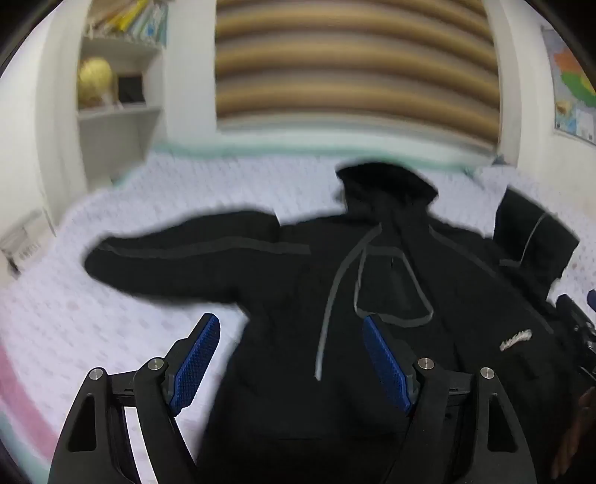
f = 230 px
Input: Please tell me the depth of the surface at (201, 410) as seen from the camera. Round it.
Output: 6 in
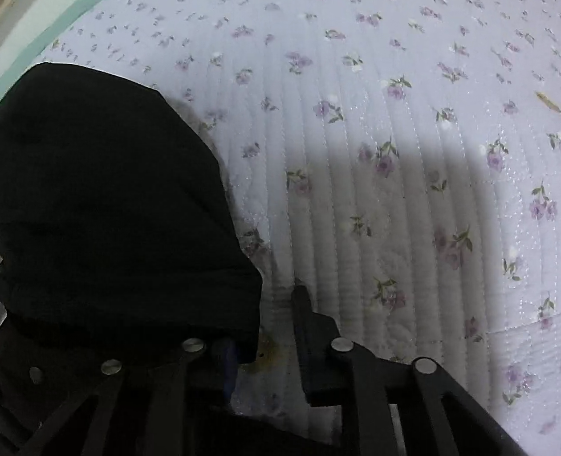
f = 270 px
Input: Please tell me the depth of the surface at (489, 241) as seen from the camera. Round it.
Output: 4 in
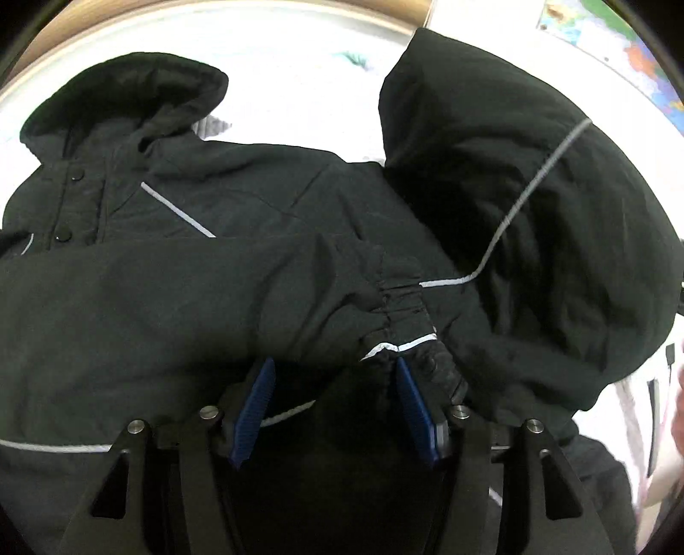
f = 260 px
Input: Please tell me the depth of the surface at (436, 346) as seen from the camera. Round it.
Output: 5 in
